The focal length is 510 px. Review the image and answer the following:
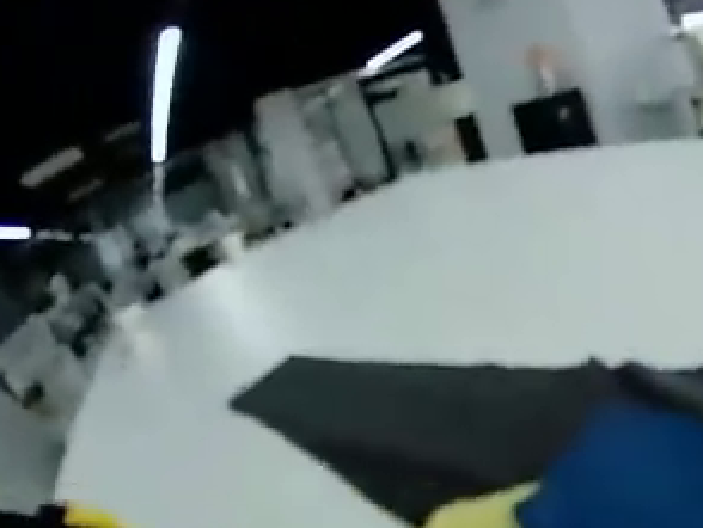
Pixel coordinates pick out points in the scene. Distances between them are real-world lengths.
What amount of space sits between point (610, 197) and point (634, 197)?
0.040 metres

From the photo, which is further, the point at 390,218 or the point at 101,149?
the point at 101,149

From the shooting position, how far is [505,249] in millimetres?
577

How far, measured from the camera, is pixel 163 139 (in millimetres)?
5619

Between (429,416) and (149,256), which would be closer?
(429,416)

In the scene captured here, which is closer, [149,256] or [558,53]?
[558,53]

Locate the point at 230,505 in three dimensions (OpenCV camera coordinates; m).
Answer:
(-0.092, 0.158, 0.310)

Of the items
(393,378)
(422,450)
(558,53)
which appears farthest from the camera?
(558,53)

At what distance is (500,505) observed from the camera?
0.201 metres

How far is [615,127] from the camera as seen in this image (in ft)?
7.640

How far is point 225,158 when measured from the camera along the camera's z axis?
19.509 ft

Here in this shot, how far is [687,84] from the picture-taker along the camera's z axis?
193.0 cm

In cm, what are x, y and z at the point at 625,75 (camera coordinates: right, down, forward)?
(142.8, -110.2, 233.5)

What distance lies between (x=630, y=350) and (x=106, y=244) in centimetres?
617.3

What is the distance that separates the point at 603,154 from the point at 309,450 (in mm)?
934

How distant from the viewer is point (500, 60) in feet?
8.950

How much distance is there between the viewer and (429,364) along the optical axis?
1.233ft

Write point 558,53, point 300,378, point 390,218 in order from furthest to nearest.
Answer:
point 558,53 → point 390,218 → point 300,378

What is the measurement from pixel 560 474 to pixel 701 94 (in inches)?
94.10

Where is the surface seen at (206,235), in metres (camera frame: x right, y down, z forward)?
(-1.771, -0.367, 5.905)

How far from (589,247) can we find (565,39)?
2305 millimetres

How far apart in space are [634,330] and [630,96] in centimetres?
261.8

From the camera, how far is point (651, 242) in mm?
427
